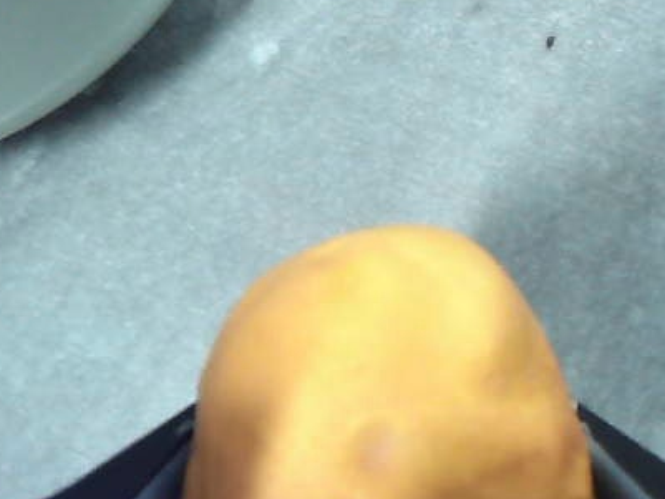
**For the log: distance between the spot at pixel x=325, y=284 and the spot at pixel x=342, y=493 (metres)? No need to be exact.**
0.03

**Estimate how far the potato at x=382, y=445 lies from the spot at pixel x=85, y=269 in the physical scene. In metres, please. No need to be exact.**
0.17

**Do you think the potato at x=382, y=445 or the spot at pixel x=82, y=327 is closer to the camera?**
potato at x=382, y=445

